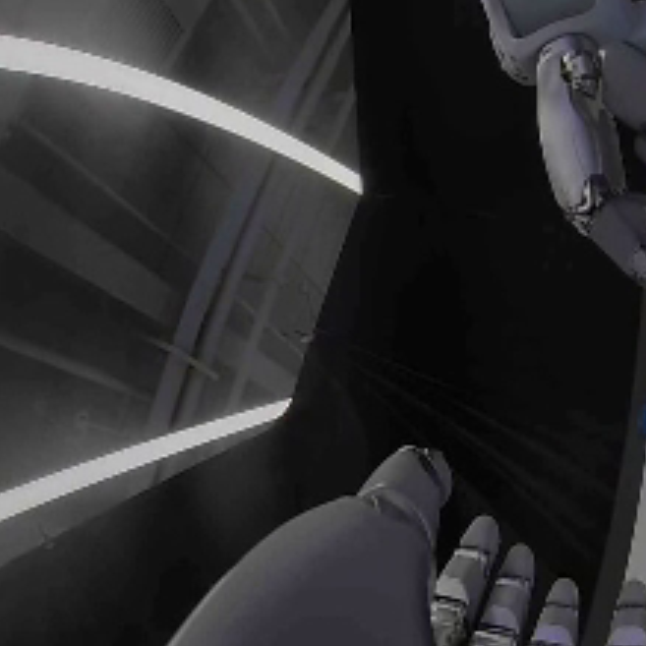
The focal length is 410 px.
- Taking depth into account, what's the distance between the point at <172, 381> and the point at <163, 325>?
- ~0.28 m.
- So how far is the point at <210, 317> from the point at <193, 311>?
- ~0.14 m.
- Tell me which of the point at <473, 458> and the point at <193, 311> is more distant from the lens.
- The point at <193, 311>.
